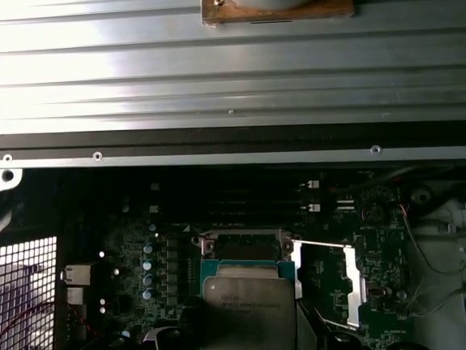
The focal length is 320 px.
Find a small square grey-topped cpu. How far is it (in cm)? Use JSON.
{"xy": [250, 310], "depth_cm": 13.1}
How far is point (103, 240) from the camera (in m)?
0.31
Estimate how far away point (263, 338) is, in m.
0.13
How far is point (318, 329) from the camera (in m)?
0.11
